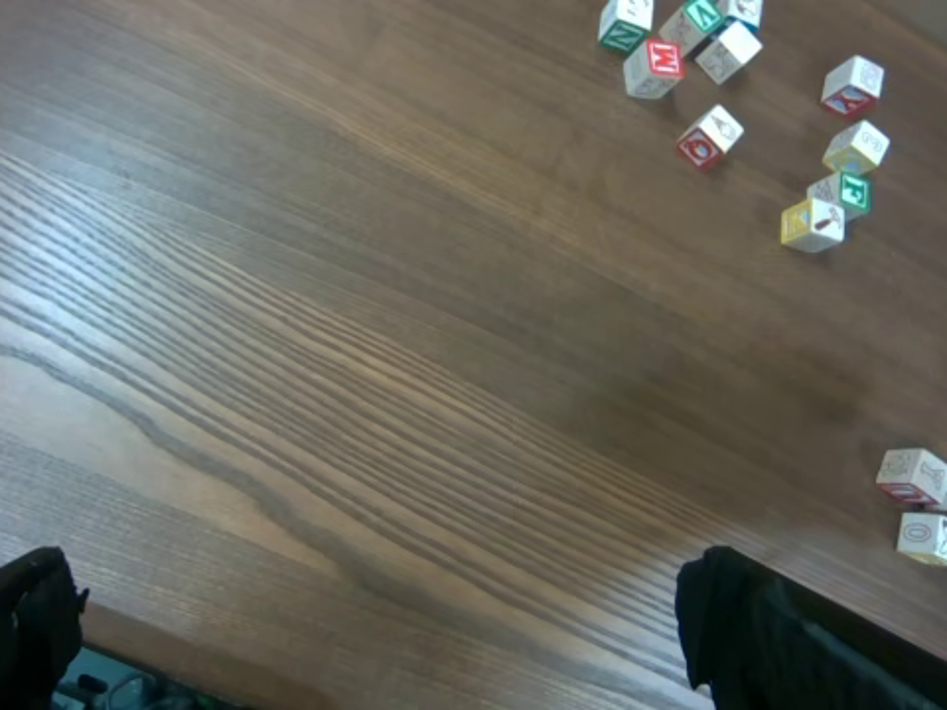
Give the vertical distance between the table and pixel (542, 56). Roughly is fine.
Its height is 0 cm.

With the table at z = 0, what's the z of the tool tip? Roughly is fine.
I'd estimate 31 cm.

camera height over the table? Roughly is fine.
The camera is at 41 cm.

